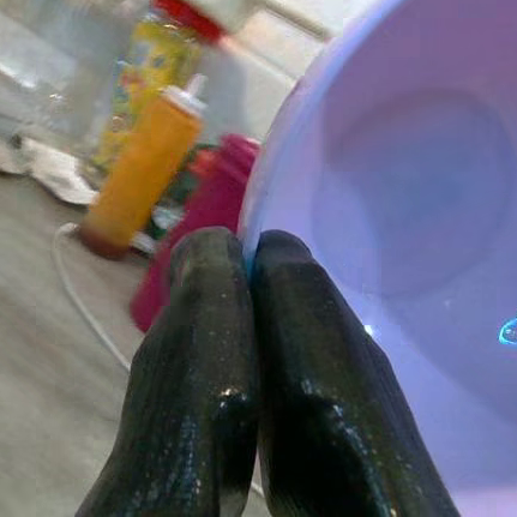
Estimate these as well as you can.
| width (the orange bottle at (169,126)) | 49 mm |
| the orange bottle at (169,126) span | 179 mm |
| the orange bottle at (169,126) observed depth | 408 mm |
